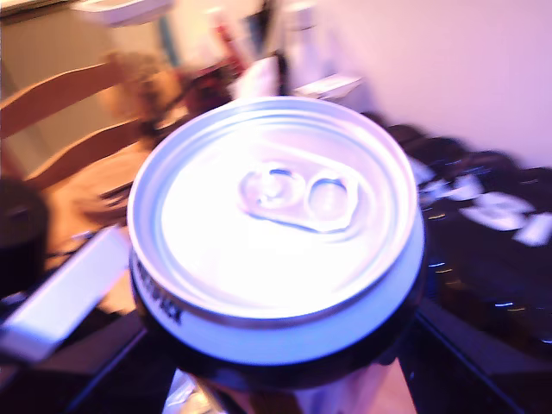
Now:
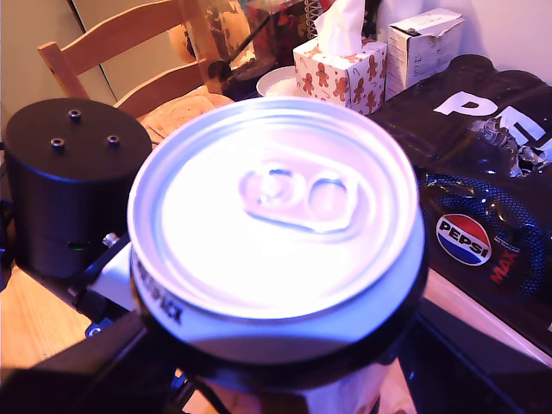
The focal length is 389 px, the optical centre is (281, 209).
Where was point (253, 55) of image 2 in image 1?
[184, 112]
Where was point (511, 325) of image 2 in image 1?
hidden
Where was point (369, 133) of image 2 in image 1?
moved
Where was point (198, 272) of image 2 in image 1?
moved
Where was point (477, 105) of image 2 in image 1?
hidden
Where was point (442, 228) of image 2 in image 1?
hidden
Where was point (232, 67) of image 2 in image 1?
[164, 125]
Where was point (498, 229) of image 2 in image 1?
hidden
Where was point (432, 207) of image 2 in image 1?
hidden
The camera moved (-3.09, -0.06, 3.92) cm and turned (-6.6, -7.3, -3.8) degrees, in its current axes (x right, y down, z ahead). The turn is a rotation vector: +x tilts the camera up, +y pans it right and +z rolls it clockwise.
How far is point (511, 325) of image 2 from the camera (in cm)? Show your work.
Same point in image 1: hidden, so can't triangulate
Depth by eye ≈ 39.9 cm
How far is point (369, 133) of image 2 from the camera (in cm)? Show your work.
Same point in image 1: it moved, so can't triangulate
Depth by eye ≈ 9.6 cm
